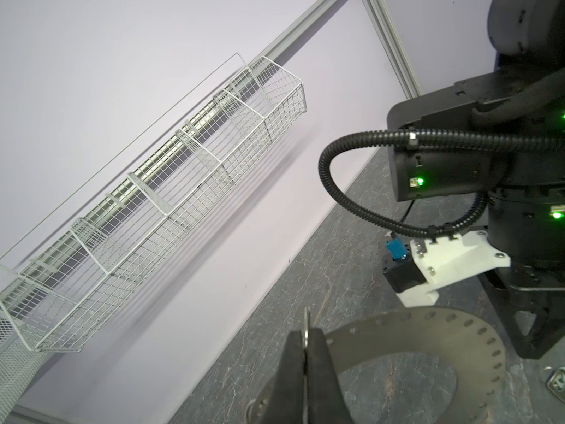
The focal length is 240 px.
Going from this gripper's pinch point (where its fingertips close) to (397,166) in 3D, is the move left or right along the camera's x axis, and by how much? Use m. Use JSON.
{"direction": "right", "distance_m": 0.071}

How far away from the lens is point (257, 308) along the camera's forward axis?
0.604 meters

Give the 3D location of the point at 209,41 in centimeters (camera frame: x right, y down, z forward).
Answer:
(-15.1, -33.4, 50.9)

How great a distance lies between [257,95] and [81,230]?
433 mm

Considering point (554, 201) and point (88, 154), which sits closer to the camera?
point (554, 201)

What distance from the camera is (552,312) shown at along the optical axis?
14.0cm

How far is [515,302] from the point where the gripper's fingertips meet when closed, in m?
0.158

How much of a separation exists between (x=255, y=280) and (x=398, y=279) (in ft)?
1.582

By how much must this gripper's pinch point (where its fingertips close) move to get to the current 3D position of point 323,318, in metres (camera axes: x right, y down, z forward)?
(0.073, 0.135, 0.348)

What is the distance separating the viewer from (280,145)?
0.633 m

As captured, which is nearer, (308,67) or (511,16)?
(511,16)

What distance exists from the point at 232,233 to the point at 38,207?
340mm

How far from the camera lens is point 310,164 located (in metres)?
0.671

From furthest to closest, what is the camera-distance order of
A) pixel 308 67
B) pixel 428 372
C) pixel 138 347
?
1. pixel 308 67
2. pixel 138 347
3. pixel 428 372

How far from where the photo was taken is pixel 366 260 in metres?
0.462

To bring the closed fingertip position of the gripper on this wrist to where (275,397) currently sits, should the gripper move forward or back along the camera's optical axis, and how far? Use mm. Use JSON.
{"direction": "back", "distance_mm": 30}

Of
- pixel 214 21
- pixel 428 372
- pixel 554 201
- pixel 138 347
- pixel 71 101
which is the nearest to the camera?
pixel 554 201

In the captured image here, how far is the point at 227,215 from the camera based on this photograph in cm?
59.8

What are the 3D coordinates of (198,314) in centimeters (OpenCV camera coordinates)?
(-19.8, 23.0, 59.1)

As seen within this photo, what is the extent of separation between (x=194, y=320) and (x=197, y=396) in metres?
0.147

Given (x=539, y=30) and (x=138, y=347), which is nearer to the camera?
(x=539, y=30)

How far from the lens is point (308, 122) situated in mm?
654

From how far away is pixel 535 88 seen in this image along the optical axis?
0.368 ft

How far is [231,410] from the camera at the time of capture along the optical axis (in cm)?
45.5

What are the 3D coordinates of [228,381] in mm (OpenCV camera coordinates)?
(-110, 330, 509)

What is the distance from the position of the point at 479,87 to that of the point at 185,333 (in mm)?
660

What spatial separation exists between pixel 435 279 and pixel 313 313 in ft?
1.039
